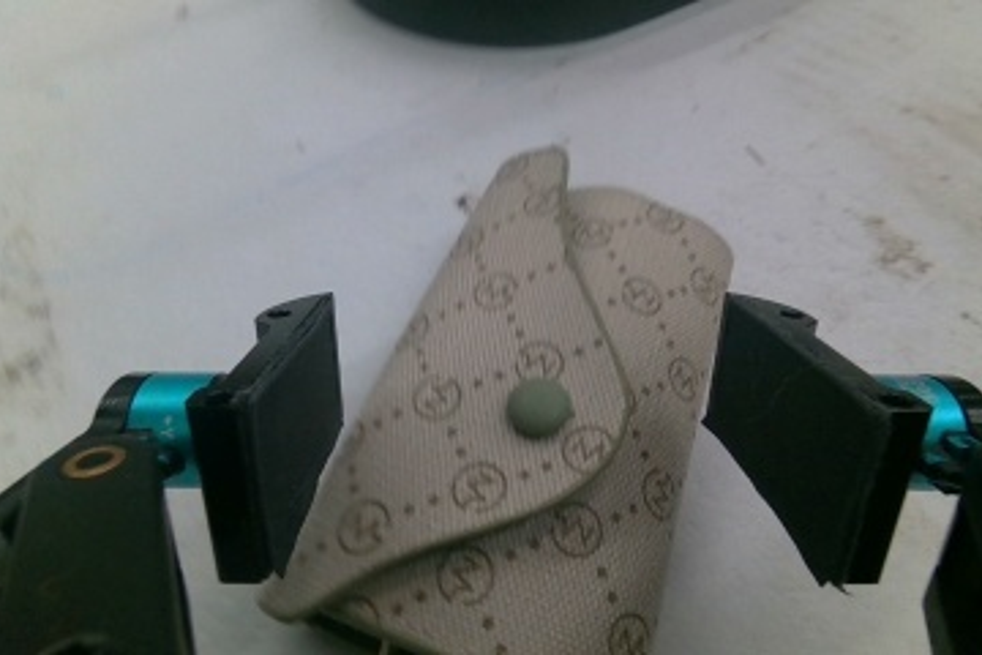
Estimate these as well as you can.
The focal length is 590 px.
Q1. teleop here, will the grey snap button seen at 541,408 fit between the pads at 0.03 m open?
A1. yep

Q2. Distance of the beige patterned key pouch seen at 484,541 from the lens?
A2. ~0.094 m

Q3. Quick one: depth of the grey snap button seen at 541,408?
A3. ~0.099 m

